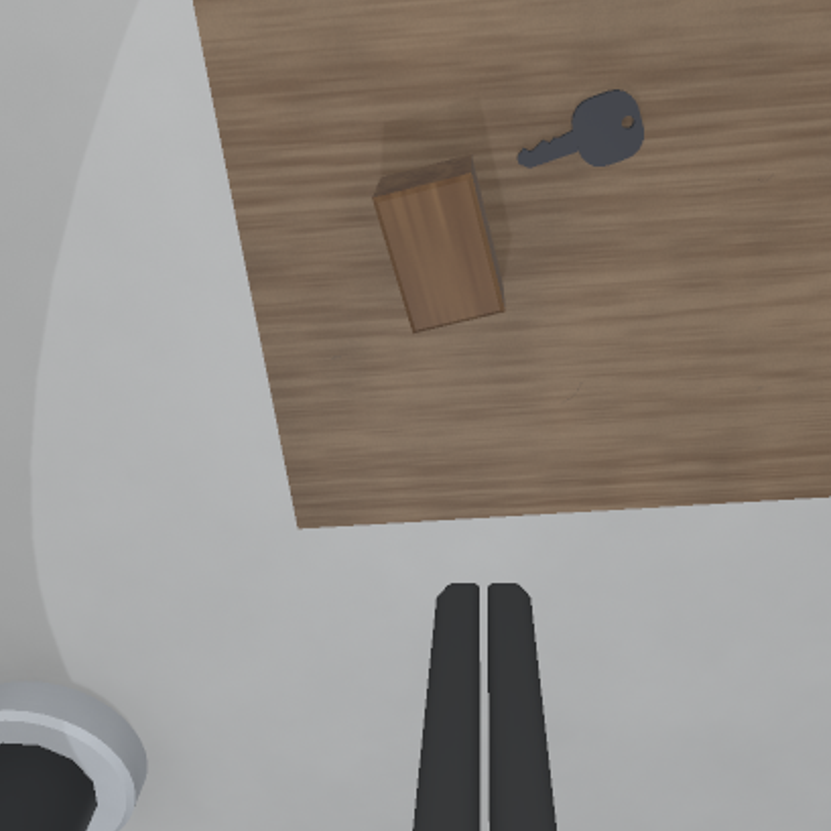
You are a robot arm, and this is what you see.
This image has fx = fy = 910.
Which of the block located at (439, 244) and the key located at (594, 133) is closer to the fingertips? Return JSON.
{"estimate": "block"}
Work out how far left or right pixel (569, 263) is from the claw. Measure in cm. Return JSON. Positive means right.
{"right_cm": 3.1}
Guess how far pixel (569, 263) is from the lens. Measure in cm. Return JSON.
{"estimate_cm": 30.6}
